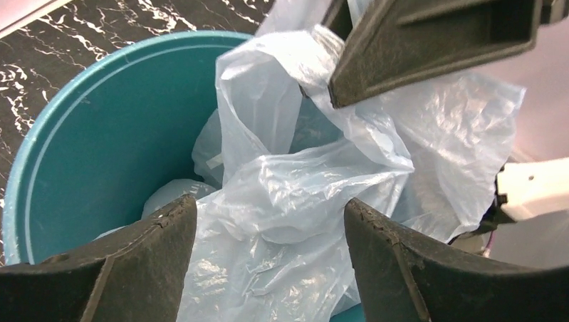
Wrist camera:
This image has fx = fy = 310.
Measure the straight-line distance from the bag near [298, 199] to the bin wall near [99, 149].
0.162 m
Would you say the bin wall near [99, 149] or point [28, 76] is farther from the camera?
point [28, 76]
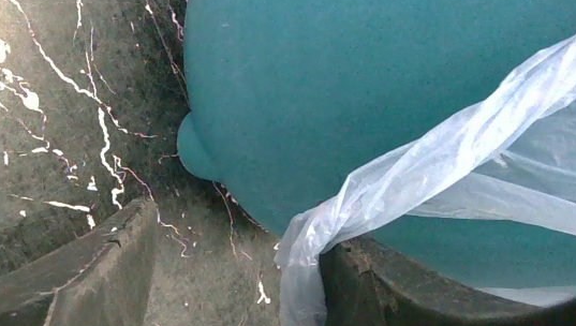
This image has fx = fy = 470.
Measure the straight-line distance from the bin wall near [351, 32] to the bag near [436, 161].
0.043 m
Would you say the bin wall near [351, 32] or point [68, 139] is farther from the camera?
point [68, 139]
